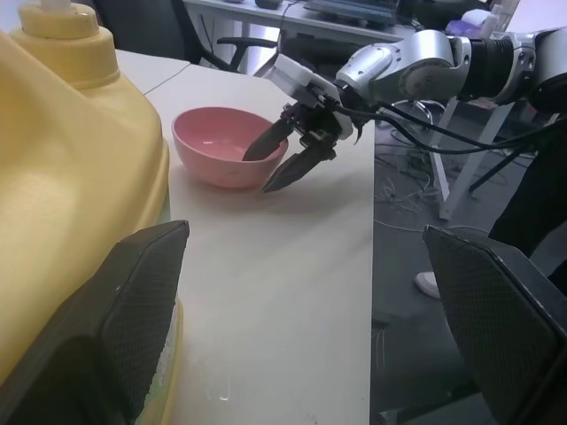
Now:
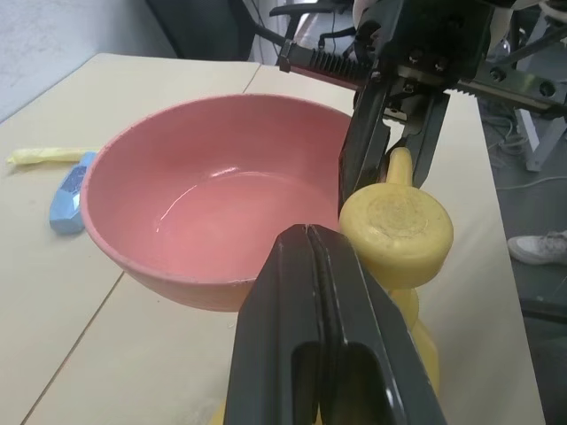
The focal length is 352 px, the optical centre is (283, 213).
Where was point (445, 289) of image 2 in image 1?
[310, 228]
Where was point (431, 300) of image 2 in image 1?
[295, 234]
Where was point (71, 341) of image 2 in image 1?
out of view
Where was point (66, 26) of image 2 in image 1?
out of view
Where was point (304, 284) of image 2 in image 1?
on the gripper
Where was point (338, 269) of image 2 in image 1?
on the gripper
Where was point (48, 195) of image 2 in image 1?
out of view
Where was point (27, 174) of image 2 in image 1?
out of view
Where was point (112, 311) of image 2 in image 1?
out of view
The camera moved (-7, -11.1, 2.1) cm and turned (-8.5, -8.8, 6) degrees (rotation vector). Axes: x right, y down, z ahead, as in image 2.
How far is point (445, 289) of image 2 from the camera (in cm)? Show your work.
Same point in image 1: (310, 228)
Lens distortion: small
Without the rotation = (310, 228) rotated by (8.5, 8.8, -6) degrees = (364, 169)
Disparity in y = 169 - 289 = -120 px
Pixels from centre = 169 - 213 = -44 px
Depth = (focal length × move down - pixels from centre × move ahead) / disparity = (352 × (-11.1) - (-44) × 2.1) / (-120) = (-3907.2 - (-92.4)) / (-120) = -3814.8 / (-120) = 31.8 cm
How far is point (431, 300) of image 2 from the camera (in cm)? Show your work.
Same point in image 1: (295, 234)
Lens distortion: small
Without the rotation = (295, 234) rotated by (8.5, 8.8, -6) degrees = (349, 177)
Disparity in y = 177 - 300 = -123 px
Pixels from centre = 177 - 213 = -36 px
Depth = (focal length × move down - pixels from centre × move ahead) / disparity = (352 × (-11.1) - (-36) × 2.1) / (-123) = (-3907.2 - (-75.6)) / (-123) = -3831.6 / (-123) = 31.2 cm
